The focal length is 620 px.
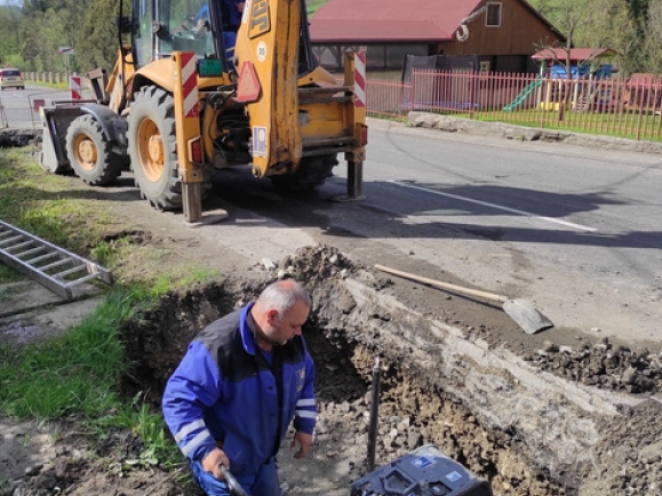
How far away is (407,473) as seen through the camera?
306 cm

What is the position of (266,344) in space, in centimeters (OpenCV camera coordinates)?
(-30, 45, 289)

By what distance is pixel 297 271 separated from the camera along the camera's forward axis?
5405mm

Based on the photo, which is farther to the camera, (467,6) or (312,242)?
(467,6)

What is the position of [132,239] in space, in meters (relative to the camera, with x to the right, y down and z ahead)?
(-2.06, -0.09, 6.38)

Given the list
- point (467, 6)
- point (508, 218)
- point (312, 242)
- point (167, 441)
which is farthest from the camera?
point (467, 6)

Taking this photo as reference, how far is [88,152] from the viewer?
29.2 feet

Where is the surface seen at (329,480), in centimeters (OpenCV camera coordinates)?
(-1, 165, 444)

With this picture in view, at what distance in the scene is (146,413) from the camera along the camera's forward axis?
379cm

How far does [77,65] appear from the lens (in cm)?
5648

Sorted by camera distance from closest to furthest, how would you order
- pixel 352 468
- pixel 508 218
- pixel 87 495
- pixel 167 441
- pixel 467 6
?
pixel 87 495 < pixel 167 441 < pixel 352 468 < pixel 508 218 < pixel 467 6

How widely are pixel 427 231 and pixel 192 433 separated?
4.49 metres

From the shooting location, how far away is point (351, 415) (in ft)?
16.6

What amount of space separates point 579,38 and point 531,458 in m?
32.6

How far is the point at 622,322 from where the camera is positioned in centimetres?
456

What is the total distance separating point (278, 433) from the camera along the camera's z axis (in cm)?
313

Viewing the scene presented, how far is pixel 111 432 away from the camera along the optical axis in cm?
352

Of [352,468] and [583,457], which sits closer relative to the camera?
[583,457]

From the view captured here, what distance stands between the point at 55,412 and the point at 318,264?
2536 millimetres

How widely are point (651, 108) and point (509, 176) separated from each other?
6.28 meters

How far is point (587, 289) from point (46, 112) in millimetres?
8232

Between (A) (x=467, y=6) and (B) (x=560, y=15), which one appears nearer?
(A) (x=467, y=6)

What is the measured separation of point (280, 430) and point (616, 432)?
1.84 meters
